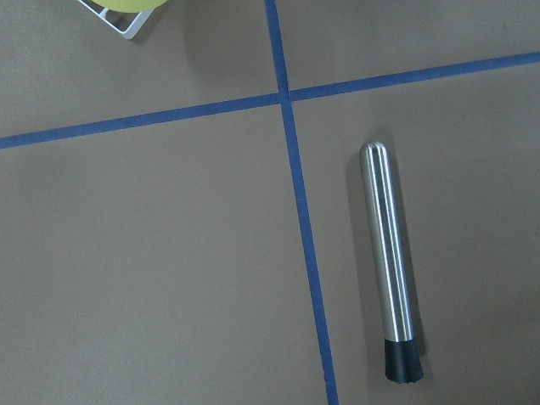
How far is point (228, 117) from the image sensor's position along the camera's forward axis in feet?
1.157

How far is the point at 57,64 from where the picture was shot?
13.78 inches

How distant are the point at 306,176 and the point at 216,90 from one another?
11.1cm

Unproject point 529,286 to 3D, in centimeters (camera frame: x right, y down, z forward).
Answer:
(23.7, 7.7, 35.9)

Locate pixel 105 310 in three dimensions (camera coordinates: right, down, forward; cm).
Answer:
(-14.9, 9.8, 35.7)

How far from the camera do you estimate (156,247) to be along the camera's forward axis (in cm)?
35.6

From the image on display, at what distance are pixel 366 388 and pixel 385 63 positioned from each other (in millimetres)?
295

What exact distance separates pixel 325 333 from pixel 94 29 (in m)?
0.341

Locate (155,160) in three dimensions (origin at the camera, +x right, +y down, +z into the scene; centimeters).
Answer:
(-10.2, -3.7, 35.3)

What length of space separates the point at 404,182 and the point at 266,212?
12.7 cm

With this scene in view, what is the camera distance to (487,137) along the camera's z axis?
0.355 meters

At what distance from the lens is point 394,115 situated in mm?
354

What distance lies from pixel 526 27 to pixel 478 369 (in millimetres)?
313

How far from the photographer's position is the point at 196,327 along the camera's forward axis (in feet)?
1.176

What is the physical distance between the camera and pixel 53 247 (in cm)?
35.5

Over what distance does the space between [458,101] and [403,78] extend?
0.176 feet

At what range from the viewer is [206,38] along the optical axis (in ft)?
1.149

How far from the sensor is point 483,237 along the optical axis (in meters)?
0.357
